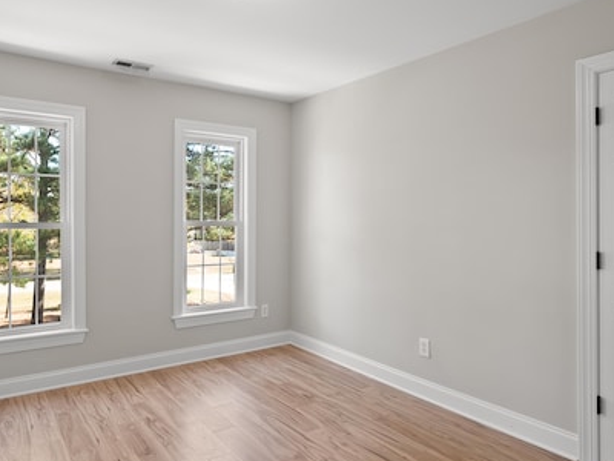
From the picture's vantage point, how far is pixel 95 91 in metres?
3.59

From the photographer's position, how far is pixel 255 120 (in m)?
4.68

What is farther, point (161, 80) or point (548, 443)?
point (161, 80)

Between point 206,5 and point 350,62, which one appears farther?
point 350,62

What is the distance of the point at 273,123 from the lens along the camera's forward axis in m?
4.84

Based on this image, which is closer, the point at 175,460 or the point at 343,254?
the point at 175,460

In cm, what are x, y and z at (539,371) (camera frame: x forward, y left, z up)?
(307, -141, -87)

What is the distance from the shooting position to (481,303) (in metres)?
3.37

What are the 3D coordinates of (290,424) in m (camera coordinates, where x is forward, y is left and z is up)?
(3.07, 0.12, -1.29)

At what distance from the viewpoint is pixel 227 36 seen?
3102 mm

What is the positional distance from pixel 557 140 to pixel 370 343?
214 cm

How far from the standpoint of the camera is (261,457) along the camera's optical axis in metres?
2.63

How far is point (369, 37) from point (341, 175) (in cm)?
143

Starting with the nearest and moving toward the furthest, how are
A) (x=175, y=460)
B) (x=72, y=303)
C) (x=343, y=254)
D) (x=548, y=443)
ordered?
(x=175, y=460) < (x=548, y=443) < (x=72, y=303) < (x=343, y=254)

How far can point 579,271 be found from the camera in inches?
113

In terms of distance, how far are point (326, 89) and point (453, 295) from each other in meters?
2.28

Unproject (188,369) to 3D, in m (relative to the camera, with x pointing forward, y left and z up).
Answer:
(4.00, 1.09, -1.25)

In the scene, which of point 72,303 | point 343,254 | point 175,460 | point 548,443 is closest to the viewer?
point 175,460

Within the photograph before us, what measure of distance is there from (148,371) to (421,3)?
3507 mm

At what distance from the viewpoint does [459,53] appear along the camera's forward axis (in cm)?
345

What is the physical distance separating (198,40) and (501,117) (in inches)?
84.2

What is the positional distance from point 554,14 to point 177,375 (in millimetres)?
3756

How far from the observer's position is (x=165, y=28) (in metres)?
2.92
